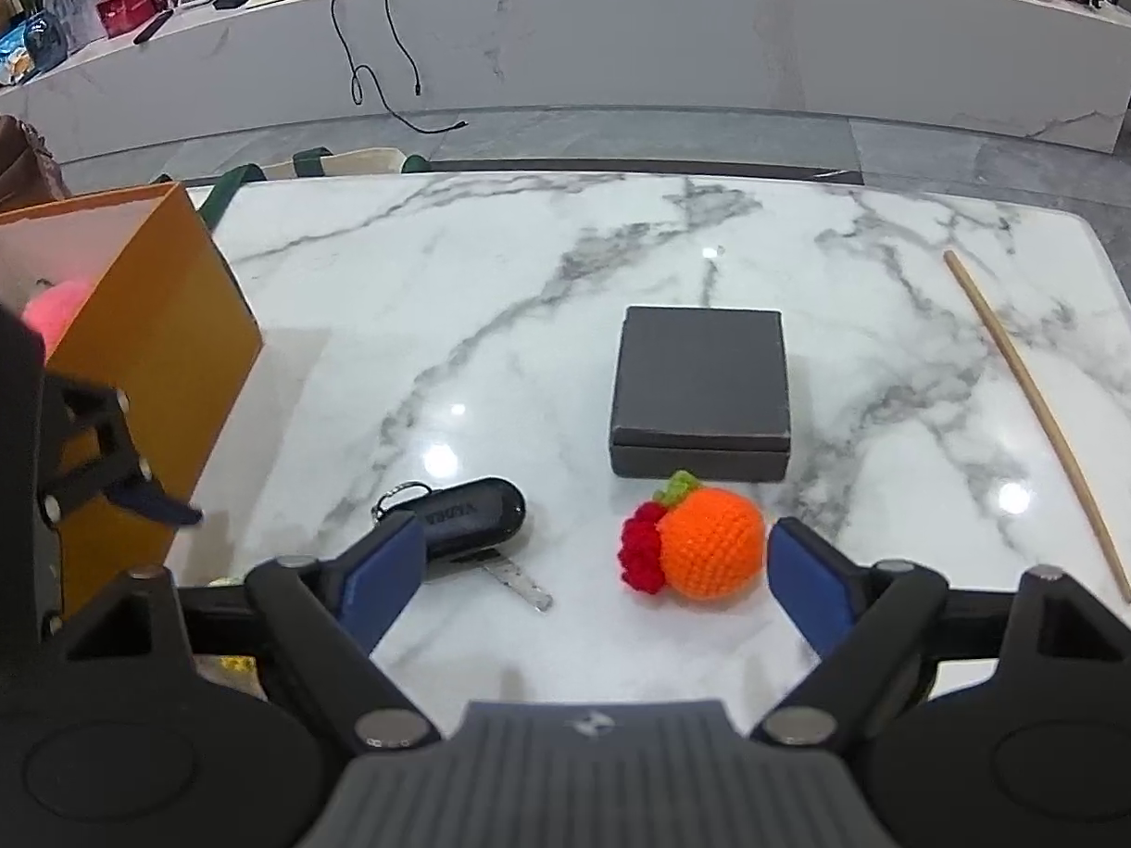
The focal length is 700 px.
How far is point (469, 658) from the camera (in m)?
0.253
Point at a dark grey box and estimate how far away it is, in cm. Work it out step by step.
Location: (699, 376)
Opposite edges: (614, 390), (788, 397)
Size in the image = √((788 - 614)² + (397 - 390)²) = 174 px
Actual size ≈ 7.3 cm
Distance = focal length × actual size / size in the image = 700 × 7.3 / 174 = 29.4 cm
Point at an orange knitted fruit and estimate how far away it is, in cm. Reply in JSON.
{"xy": [714, 531], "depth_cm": 23.9}
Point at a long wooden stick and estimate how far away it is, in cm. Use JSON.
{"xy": [951, 259], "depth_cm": 37.0}
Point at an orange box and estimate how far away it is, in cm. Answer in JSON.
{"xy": [164, 326], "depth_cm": 29.1}
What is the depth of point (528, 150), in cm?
126.2
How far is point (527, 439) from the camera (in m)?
0.320
